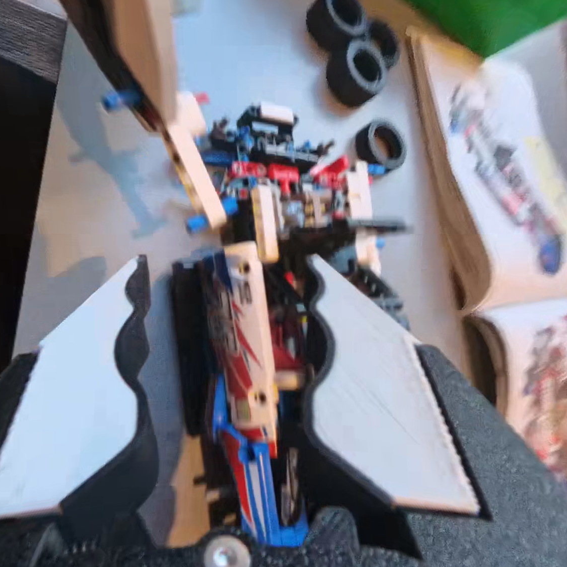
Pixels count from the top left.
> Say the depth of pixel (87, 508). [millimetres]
Pixel (87, 508) has a depth from the camera of 58 millimetres.
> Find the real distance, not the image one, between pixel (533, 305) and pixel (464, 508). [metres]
The distance separating pixel (533, 305) and pixel (464, 508) is roughly 0.380 metres.
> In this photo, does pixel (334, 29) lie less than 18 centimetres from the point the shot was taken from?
No.
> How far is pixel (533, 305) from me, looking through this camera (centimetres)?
From the viewpoint of this photo, pixel (533, 305) is 39.3 centimetres away.
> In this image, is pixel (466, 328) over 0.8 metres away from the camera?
No.
